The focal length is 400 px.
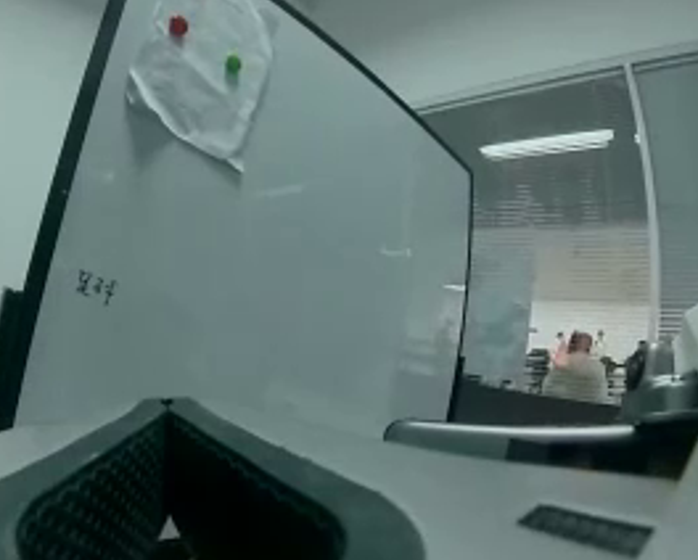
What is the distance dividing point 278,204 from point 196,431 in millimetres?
539

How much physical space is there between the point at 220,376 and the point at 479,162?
6.165 feet

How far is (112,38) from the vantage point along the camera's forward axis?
0.35 meters

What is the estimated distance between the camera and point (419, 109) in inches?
86.56

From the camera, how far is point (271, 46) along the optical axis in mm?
579

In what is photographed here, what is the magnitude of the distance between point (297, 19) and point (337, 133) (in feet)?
0.73

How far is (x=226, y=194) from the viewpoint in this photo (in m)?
0.52

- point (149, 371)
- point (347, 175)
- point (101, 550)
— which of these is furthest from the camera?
point (347, 175)

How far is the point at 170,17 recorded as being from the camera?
41.9 cm

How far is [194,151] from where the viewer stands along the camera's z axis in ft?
1.53

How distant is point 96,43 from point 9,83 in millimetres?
1929

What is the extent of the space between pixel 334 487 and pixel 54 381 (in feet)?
1.32

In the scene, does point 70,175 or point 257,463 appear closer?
point 257,463

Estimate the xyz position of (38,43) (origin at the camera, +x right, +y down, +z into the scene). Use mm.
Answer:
(-1623, -1327, 1480)

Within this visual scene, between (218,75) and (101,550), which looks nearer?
(101,550)

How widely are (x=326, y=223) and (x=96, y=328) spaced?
433 mm

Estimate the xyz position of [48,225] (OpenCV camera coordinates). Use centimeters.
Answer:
(-29.7, -4.7, 32.1)

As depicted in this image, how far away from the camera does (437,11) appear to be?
2193mm

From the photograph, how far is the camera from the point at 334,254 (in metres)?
0.73

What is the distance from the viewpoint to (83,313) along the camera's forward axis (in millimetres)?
363

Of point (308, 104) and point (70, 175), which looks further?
point (308, 104)

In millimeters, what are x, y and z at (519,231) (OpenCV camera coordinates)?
(792, -203, 1955)

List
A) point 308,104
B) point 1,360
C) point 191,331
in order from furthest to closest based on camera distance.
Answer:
point 308,104 → point 191,331 → point 1,360
